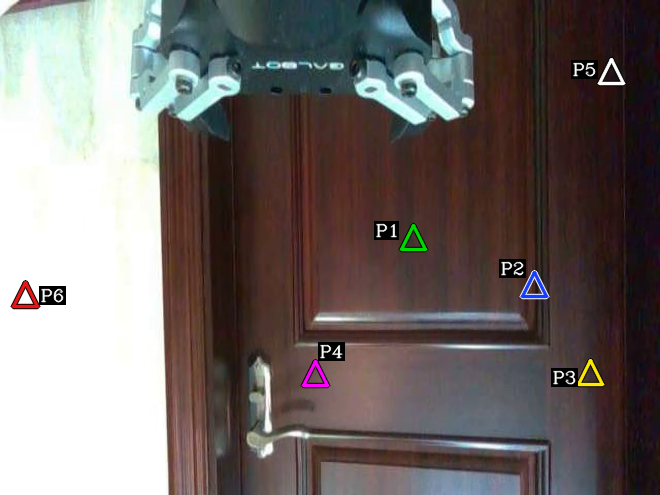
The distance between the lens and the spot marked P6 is 23.7 inches.
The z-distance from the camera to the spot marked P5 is 21.1 inches.
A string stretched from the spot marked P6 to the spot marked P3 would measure 38.7 inches.
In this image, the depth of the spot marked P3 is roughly 21.8 inches.
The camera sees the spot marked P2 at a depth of 22.3 inches.
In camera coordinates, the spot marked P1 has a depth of 23.6 inches.
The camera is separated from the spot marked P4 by 25.0 inches.
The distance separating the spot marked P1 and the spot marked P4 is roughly 10.3 inches.
